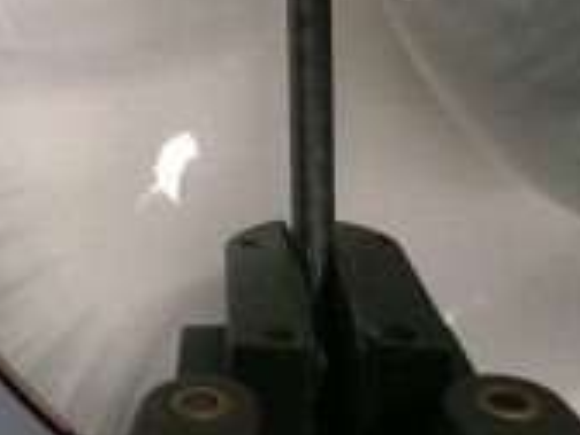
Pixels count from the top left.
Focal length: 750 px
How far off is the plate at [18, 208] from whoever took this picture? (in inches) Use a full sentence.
Along the camera's viewing axis, the plate at [18, 208] is 4.0in out.

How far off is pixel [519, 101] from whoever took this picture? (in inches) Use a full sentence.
Along the camera's viewing axis, pixel [519, 101] is 3.5in out.

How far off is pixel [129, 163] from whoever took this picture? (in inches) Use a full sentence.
Along the camera's viewing axis, pixel [129, 163] is 4.5in out.

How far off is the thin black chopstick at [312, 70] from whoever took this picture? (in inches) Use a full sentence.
Along the camera's viewing axis, the thin black chopstick at [312, 70] is 3.8in out.

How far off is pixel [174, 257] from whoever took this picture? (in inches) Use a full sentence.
Along the camera's viewing axis, pixel [174, 257] is 4.5in out.

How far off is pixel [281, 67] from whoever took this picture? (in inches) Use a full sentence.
Along the camera's viewing axis, pixel [281, 67] is 5.1in out.

